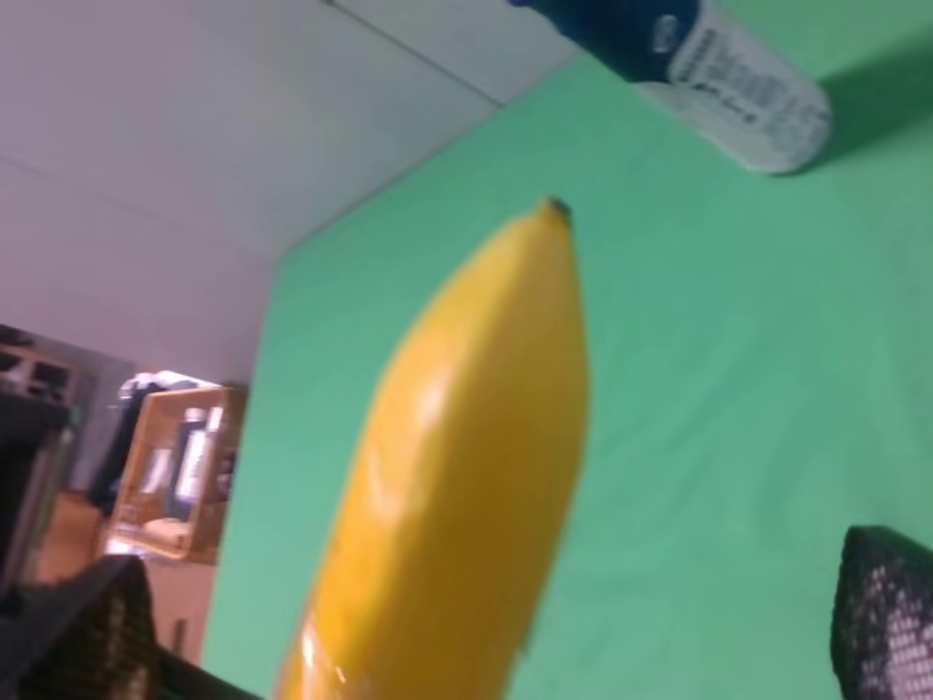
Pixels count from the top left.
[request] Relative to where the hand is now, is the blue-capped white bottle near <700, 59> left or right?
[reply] Looks like right.
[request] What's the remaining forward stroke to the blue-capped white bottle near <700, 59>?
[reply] Approx. 0.301m.
